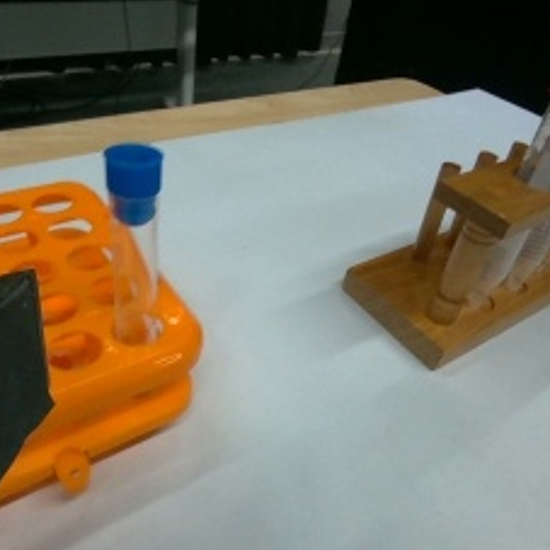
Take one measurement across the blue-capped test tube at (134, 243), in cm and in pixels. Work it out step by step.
Actual size: about 1.3 cm
Edge pixels: (112, 243), (156, 243)
Apparent size = 156 - 112 = 44 px
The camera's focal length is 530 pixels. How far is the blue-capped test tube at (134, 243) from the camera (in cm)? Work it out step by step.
Distance = focal length * actual size / apparent size = 530 * 1.3 / 44 = 15.7 cm
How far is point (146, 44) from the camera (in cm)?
173.6
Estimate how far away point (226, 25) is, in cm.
225.9
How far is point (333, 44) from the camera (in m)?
2.680
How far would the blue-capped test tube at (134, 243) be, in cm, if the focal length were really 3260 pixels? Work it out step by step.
Distance = focal length * actual size / apparent size = 3260 * 1.3 / 44 = 96.3 cm
